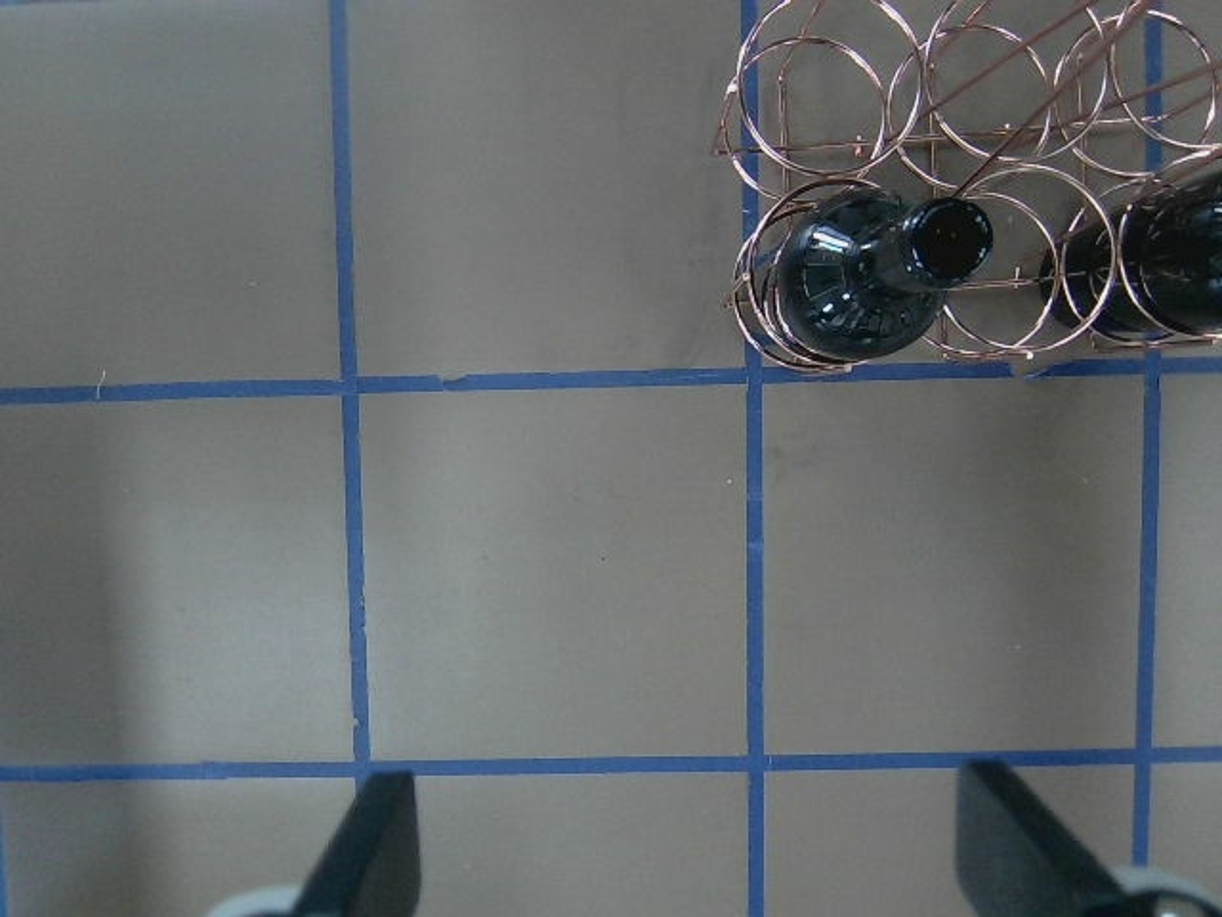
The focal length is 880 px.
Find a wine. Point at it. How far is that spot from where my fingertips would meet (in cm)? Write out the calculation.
Where the fingertips would meet: at (682, 784), depth ≈ 16.0 cm
Wine: at (867, 266), depth ≈ 33.6 cm
Forward = object depth − fingertip depth = 33.6 − 16.0 = 17.6 cm
Right of the fingertips ≈ 8.3 cm
Down from the fingertips ≈ -13.1 cm
Distance = √(forward² + right² + down²) = √(17.6² + 8.3² + (-13.1)²) = 23.5 cm
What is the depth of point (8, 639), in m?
0.549
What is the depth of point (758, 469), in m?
0.534
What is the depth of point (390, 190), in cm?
52.5
